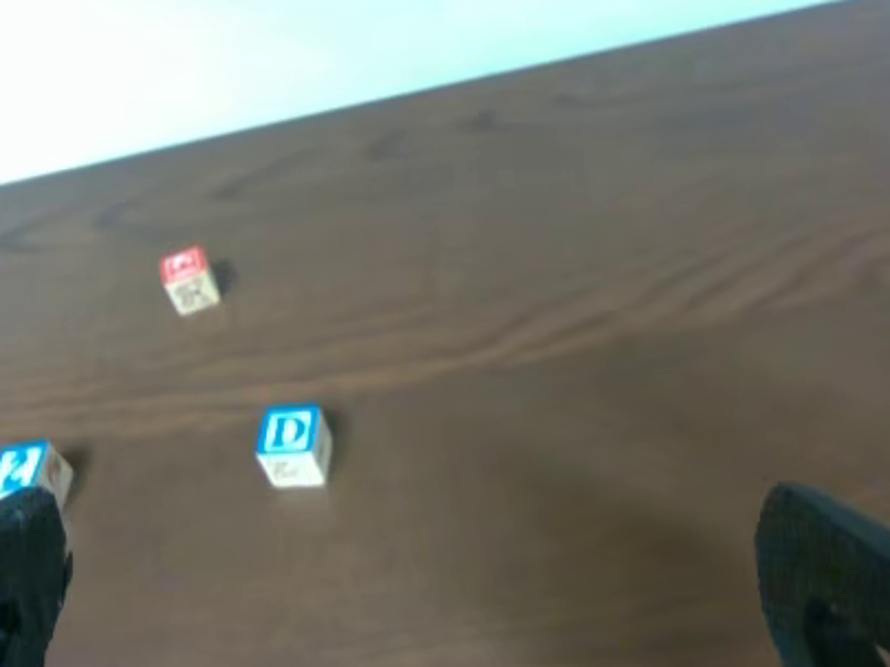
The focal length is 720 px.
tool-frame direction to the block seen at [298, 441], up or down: Down
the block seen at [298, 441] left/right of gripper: Left
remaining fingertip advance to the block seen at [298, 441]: 22.5 cm
